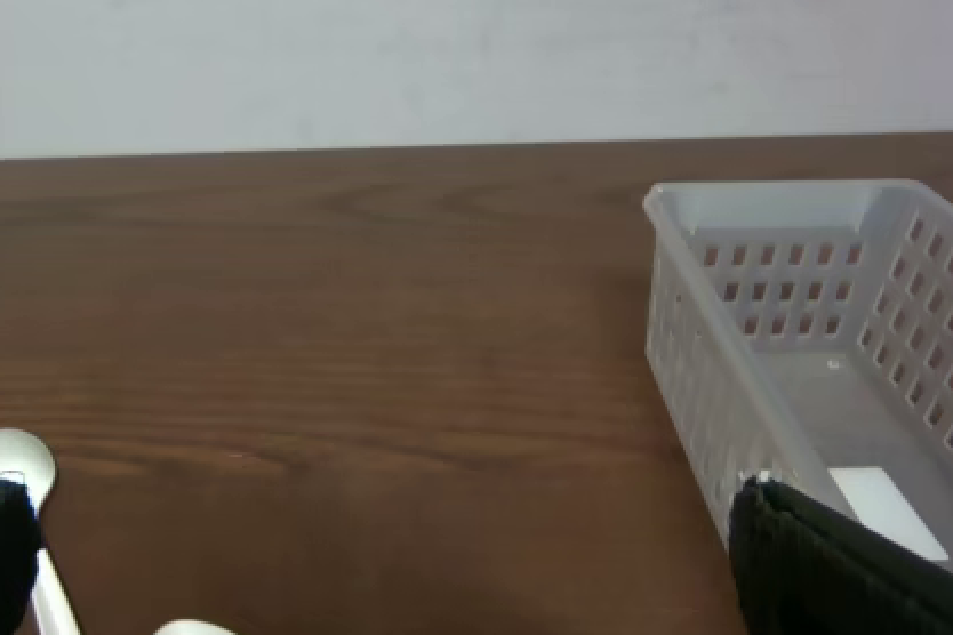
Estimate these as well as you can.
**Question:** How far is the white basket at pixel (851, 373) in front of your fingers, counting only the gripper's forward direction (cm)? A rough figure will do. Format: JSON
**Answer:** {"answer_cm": 23}

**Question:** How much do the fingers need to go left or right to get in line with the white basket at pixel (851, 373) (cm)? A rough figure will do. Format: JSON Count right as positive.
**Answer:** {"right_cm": 23}

